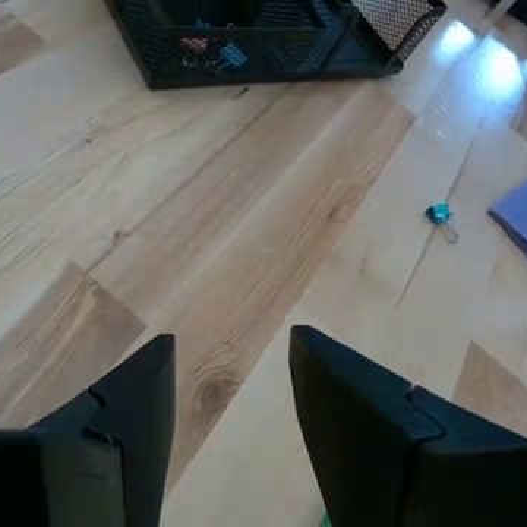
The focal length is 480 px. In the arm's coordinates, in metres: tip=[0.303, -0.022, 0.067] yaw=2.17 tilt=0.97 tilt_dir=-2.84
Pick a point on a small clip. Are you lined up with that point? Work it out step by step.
Small clip: at (441, 214)
Spot straight below the gripper: (142, 425)
Error right in the image ≈ 0.173 m
Error up in the image ≈ 0.135 m
Image right, in the arm's axes = (cos(yaw), sin(yaw)) = (cos(2.17), sin(2.17)) = (-0.564, 0.826)
Image up, in the arm's axes = (-sin(yaw), cos(yaw)) = (-0.826, -0.564)
Move = error right × image right + error up × image up = 0.173 × (-0.564, 0.826) + 0.135 × (-0.826, -0.564) = (-0.209, 0.067) m
Goal = tip + move = (0.303, -0.022) + (-0.209, 0.067) = (0.094, 0.045) m
Length of the move = √((-0.209)² + 0.067²) = 0.219 m
Lined up (within 0.02 m)? 0.219 ≥ 0.02, so no
